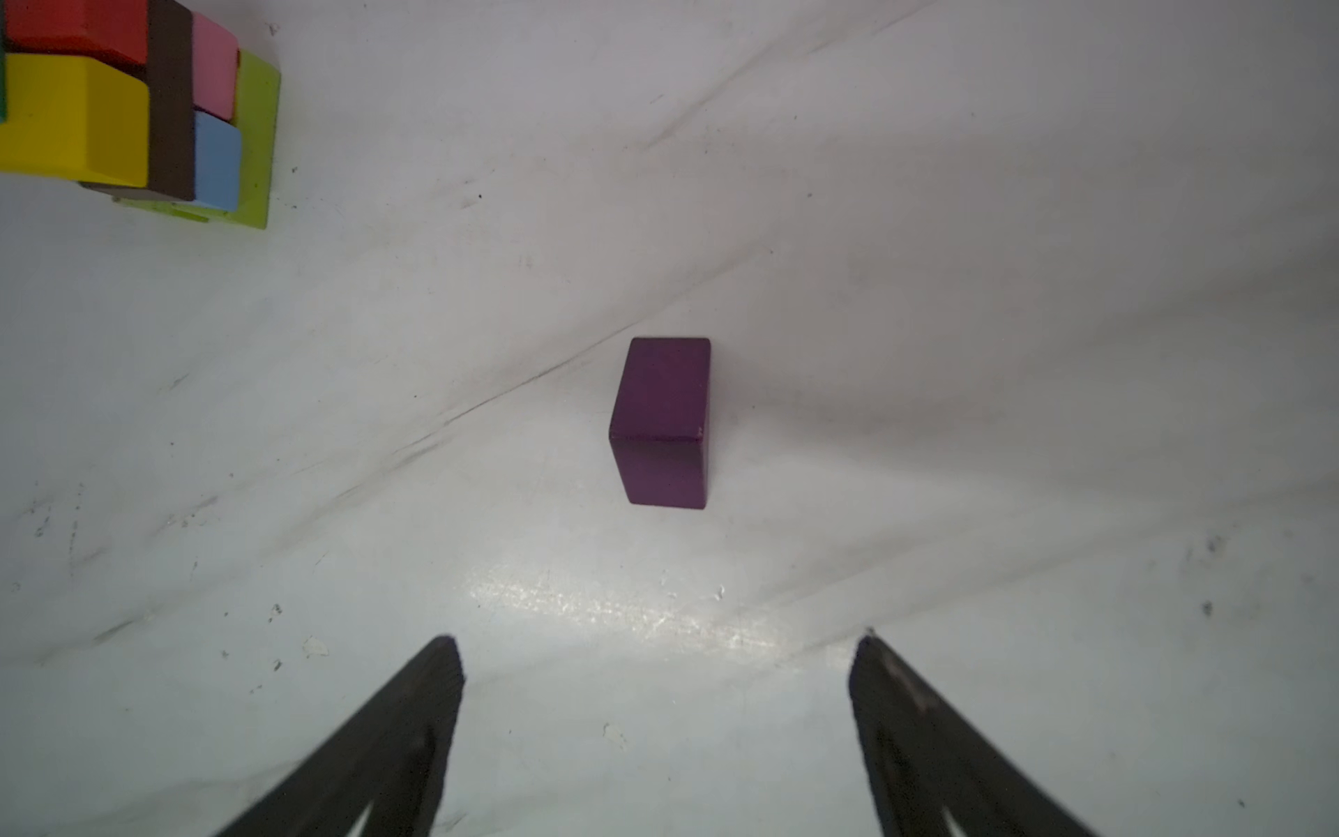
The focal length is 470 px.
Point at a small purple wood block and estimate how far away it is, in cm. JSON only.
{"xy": [657, 425], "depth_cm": 14.4}
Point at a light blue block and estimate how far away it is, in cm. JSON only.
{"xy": [216, 134], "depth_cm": 17.1}
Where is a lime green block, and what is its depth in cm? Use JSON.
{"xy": [258, 77], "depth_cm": 18.3}
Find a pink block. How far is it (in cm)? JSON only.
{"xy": [216, 44], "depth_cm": 16.9}
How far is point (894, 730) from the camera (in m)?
0.079
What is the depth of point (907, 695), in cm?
7.6
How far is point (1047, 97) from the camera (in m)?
0.142
